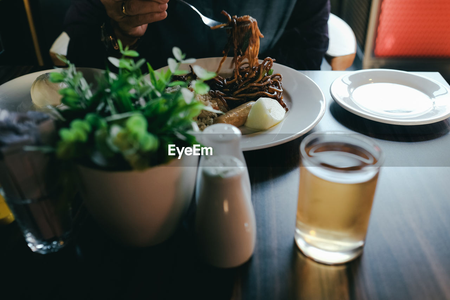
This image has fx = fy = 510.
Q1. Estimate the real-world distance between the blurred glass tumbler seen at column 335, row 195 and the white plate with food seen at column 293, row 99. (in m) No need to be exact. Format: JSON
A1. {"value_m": 0.37}

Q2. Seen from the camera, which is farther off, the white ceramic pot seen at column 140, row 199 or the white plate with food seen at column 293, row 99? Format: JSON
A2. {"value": "white plate with food"}

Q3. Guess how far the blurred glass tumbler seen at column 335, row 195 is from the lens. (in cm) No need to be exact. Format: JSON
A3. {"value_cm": 43}

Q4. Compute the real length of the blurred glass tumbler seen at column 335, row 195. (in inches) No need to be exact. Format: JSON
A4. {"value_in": 5}

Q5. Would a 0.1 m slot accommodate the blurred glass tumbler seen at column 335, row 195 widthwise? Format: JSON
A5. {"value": true}

